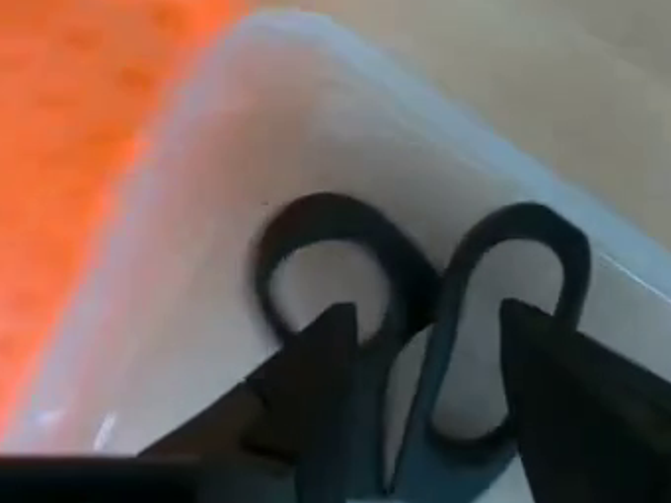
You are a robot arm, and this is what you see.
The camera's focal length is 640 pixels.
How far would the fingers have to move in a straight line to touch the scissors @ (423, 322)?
0.025m
